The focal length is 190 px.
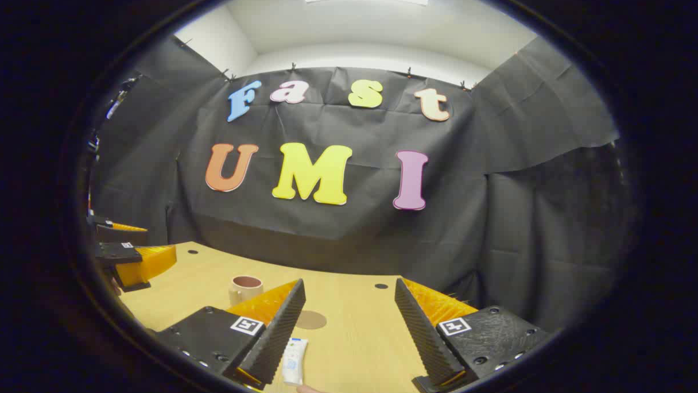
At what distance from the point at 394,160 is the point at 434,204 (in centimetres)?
30.4

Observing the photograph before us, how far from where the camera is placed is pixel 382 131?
91.6 centimetres

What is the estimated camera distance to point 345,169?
875 mm

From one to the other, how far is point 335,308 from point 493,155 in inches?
40.55

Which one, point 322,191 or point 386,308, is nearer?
point 386,308

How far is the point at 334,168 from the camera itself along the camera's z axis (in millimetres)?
877

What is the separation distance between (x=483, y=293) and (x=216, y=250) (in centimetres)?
136.3

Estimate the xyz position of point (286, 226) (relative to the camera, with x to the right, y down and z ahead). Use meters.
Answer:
(-0.295, 0.156, 0.814)

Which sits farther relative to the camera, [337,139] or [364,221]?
[337,139]

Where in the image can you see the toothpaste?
[294, 361]

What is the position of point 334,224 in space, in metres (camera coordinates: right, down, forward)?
(-0.064, 0.146, 0.820)

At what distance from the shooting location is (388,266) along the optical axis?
2.624 feet

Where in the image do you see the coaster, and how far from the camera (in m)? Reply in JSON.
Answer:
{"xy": [310, 319], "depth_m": 0.369}

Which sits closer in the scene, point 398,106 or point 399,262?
point 399,262

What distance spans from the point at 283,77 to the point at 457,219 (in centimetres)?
151.6

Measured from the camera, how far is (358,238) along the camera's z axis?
808 millimetres

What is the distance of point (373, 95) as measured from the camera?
3.179ft

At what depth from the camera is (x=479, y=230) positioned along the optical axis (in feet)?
2.321

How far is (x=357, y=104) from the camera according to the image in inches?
37.87
